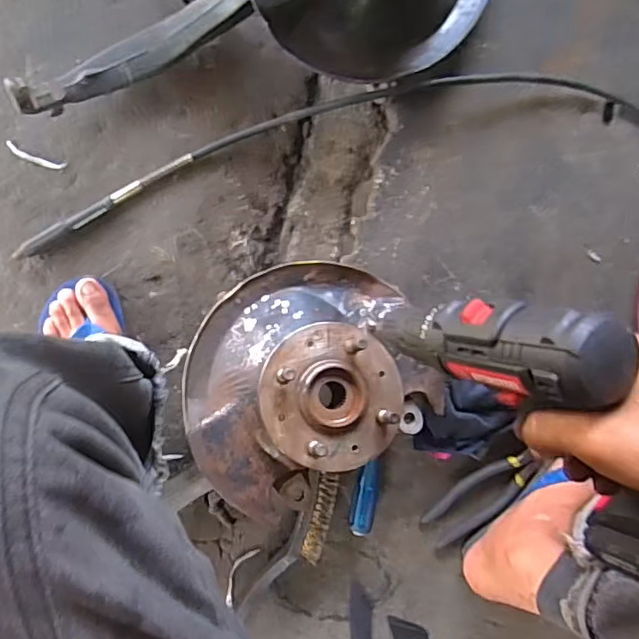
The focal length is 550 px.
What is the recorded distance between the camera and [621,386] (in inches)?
11.60

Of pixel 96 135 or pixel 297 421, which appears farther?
pixel 96 135

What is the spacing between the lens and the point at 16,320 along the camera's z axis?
607mm

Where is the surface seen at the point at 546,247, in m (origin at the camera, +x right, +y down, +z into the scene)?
(0.237, -0.075, 0.649)

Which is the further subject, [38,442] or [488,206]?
[488,206]

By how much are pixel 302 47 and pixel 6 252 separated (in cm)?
39.7

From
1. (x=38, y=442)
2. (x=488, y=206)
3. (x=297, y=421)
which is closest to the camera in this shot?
(x=38, y=442)

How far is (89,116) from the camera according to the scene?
59.9 centimetres

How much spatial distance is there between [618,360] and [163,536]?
0.750 feet

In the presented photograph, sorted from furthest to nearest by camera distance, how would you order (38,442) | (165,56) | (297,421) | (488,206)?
(488,206), (165,56), (297,421), (38,442)

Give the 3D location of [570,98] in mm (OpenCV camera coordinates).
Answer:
(247, -224, 620)

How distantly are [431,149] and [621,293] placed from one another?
0.254m

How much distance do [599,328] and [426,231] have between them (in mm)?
365

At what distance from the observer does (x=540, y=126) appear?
2.056 feet

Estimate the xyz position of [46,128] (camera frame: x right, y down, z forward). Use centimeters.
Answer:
(-31.3, -21.5, 59.5)

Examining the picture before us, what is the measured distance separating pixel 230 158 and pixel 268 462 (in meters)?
0.334

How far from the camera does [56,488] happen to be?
0.179m

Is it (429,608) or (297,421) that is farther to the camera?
(429,608)

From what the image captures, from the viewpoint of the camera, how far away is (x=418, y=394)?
59.8 cm

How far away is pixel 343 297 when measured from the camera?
0.601 metres

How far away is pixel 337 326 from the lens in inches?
20.95

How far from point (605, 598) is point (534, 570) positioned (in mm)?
88

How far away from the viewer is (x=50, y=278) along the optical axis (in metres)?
0.607
